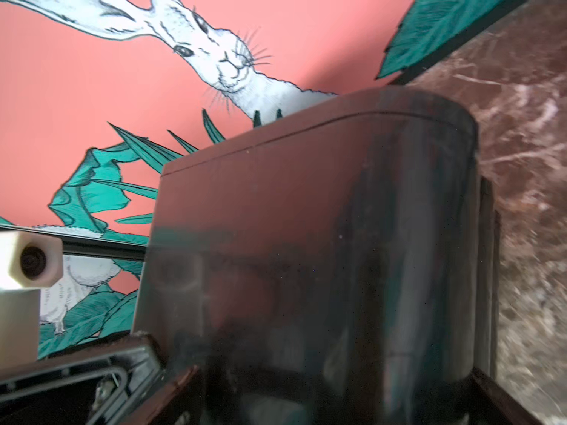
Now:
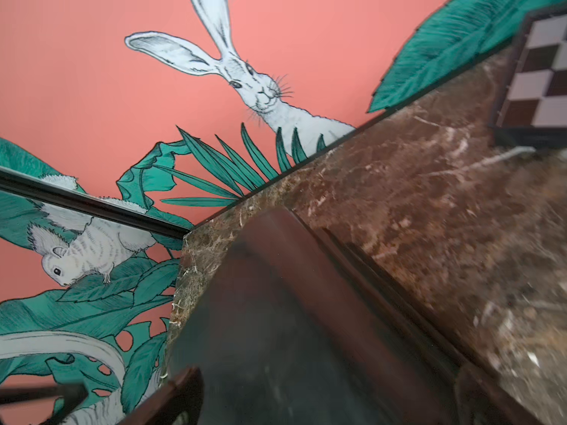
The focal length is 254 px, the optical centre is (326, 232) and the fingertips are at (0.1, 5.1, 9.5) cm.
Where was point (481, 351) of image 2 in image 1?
out of view
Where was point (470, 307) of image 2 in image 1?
out of view
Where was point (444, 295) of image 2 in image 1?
[552, 355]
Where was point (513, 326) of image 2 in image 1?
out of view
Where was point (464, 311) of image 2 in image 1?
out of view
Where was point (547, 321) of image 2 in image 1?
out of view
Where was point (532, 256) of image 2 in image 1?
out of view
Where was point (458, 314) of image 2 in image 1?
out of view
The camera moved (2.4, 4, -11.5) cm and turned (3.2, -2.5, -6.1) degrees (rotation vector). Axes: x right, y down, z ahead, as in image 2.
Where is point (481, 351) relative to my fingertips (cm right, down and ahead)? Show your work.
Match in image 1: out of view, so can't triangulate
Estimated depth: about 24.5 cm
Right of the camera: about 15.0 cm
Down from the camera: about 10.7 cm
From the fingertips = (right, down, depth) - fingertips = (15.0, 10.7, 24.5) - (0.1, 5.1, 9.5) = (14.9, 5.6, 15.0) cm
Between the fingers? no
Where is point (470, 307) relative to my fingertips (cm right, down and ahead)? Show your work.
Match in image 1: out of view, so can't triangulate
Estimated depth: about 26.1 cm
Right of the camera: about 14.8 cm
Down from the camera: about 7.2 cm
From the fingertips = (right, down, depth) - fingertips = (14.8, 7.2, 26.1) - (0.1, 5.1, 9.5) = (14.7, 2.1, 16.6) cm
Between the fingers? no
